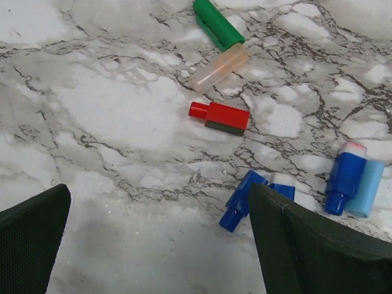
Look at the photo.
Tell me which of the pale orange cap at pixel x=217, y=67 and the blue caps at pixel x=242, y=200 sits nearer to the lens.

the blue caps

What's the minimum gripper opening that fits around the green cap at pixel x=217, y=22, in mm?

14 mm

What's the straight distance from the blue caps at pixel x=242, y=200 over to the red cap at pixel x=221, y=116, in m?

0.048 m

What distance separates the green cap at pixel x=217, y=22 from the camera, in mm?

190 mm

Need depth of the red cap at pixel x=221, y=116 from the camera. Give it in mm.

173 mm

